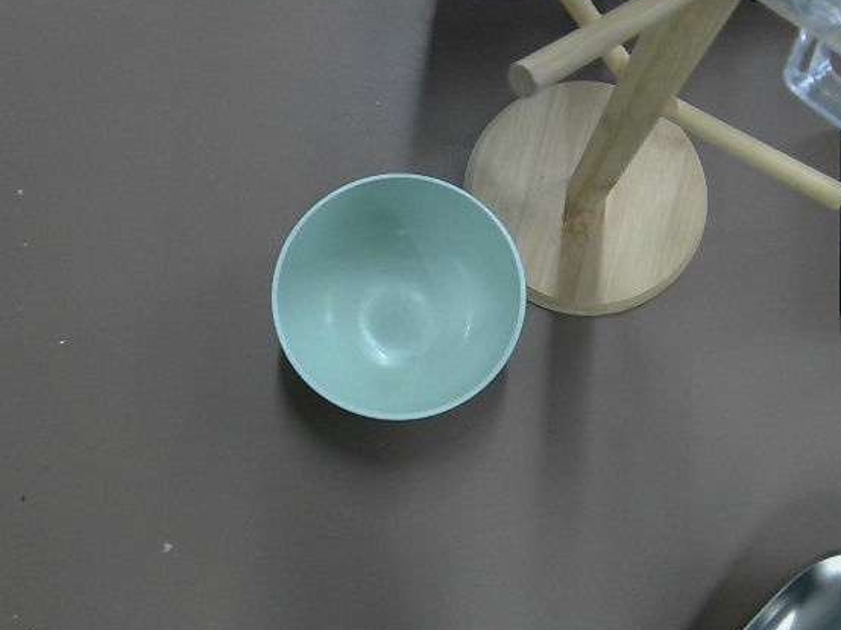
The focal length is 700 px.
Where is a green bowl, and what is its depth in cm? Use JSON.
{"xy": [398, 283], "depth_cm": 42.0}
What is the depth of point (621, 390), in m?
0.421
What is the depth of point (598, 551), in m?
0.403
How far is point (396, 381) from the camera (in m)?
0.405
